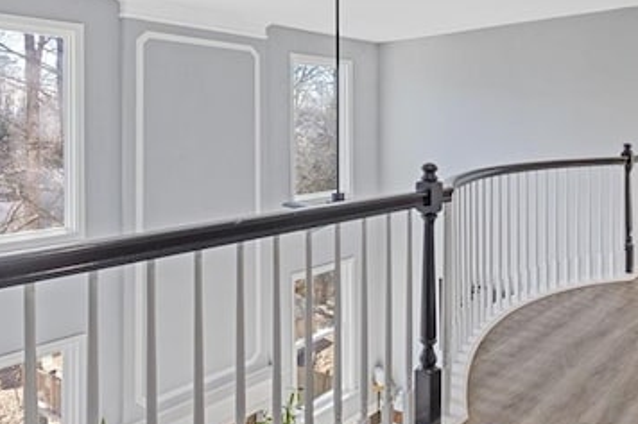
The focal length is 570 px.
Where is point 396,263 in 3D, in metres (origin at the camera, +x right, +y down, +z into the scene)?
(0.88, 0.56, 6.36)

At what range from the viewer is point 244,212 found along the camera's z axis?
5638 millimetres

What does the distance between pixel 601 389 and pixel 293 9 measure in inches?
157

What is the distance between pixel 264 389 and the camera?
17.7ft

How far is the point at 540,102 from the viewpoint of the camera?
563 centimetres

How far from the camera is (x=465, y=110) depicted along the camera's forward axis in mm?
6307

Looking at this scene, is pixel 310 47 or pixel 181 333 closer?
pixel 181 333

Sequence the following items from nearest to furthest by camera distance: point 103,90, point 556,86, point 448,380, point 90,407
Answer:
point 90,407, point 448,380, point 103,90, point 556,86

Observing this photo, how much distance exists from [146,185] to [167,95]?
2.56ft

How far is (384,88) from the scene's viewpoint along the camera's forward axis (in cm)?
717

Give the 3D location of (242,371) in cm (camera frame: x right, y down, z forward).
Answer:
(-18, 38, 147)

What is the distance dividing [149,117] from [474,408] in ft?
11.8

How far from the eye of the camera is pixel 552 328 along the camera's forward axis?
3.07 m

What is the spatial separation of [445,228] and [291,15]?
3677 mm

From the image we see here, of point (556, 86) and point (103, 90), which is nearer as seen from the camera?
point (103, 90)

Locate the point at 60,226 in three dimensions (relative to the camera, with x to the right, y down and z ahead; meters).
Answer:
(-1.88, 0.08, 4.53)

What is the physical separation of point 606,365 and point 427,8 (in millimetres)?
3475

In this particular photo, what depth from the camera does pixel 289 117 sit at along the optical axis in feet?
19.9

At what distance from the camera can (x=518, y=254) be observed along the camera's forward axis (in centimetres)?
345

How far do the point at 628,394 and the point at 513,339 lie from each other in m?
0.71

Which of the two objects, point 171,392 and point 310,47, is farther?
point 310,47

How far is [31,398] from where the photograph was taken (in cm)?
116

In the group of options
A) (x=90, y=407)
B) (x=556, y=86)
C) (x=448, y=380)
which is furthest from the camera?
(x=556, y=86)
